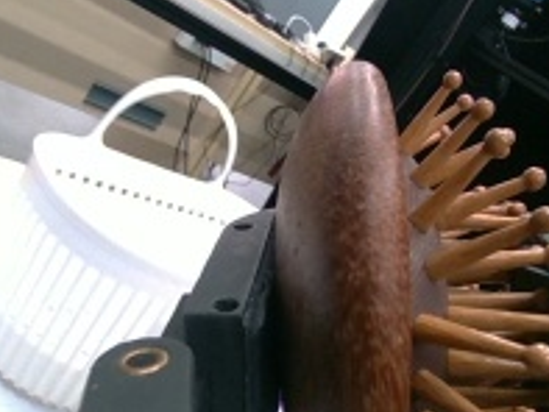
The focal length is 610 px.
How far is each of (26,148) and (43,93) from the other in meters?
0.51

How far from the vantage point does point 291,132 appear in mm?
1904

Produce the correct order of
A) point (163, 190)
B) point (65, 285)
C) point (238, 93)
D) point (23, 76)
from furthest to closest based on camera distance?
1. point (238, 93)
2. point (23, 76)
3. point (163, 190)
4. point (65, 285)

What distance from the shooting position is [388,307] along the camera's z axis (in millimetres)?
74

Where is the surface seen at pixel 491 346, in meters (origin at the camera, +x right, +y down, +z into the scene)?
(0.030, 0.019, 0.080)

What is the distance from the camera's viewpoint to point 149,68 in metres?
1.60

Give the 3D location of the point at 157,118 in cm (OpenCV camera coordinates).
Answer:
(-31.3, -23.8, 169.7)

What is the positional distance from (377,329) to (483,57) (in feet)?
5.30

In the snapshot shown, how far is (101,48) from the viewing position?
1.52m

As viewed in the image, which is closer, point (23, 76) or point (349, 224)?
point (349, 224)

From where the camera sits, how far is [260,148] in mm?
1886

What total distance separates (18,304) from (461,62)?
149.5 cm

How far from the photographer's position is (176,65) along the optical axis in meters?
1.62

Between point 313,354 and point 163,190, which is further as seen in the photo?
point 163,190

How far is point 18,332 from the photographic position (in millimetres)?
292

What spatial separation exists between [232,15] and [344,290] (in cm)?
162.6

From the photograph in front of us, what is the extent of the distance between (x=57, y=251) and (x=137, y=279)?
3.7 cm

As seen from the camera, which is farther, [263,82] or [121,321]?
[263,82]

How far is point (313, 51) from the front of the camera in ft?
6.22

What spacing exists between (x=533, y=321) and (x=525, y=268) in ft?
0.04

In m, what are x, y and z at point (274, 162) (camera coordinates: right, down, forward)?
(0.005, -0.136, 1.938)

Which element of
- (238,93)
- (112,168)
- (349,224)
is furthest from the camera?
(238,93)

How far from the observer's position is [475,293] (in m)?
0.09
